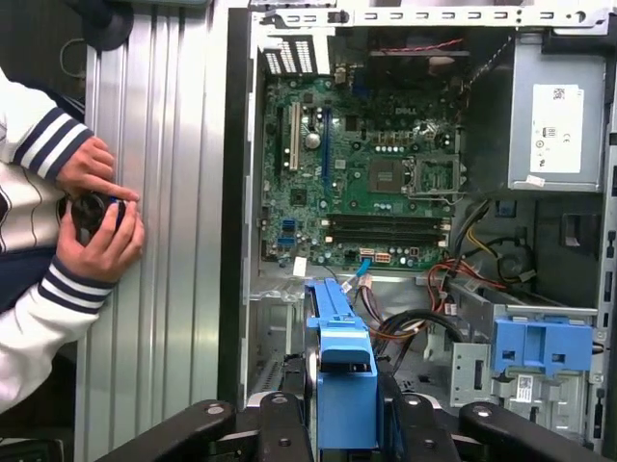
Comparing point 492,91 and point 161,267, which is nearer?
point 492,91

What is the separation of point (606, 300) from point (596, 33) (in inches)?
9.03

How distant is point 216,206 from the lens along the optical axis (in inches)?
20.92

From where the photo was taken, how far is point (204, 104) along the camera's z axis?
1.726 ft

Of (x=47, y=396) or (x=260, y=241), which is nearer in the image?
(x=260, y=241)

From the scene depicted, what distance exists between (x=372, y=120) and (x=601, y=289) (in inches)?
12.06

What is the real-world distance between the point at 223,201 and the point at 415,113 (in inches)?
11.12

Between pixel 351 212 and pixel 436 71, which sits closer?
pixel 436 71

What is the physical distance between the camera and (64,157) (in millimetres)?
462

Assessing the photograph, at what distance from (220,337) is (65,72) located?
4.797ft

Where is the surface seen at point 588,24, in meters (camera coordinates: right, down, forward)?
(0.235, -0.178, 0.317)

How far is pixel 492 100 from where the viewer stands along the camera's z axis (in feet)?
1.27

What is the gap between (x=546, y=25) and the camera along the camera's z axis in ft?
1.05

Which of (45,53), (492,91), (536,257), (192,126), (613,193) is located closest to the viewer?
(613,193)

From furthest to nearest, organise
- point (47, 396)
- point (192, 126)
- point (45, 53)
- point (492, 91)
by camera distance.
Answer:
point (45, 53), point (47, 396), point (192, 126), point (492, 91)

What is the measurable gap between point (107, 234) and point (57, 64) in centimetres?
126.0

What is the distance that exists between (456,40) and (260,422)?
0.35m

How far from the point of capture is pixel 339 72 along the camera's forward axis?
1.537 feet

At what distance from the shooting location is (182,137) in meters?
0.53

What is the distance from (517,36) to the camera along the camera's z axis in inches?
13.21

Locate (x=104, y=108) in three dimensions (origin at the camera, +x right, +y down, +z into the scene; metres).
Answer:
(-0.290, -0.182, 0.538)

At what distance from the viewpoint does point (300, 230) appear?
50.2 cm

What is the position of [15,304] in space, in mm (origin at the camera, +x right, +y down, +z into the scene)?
(-369, 87, 476)
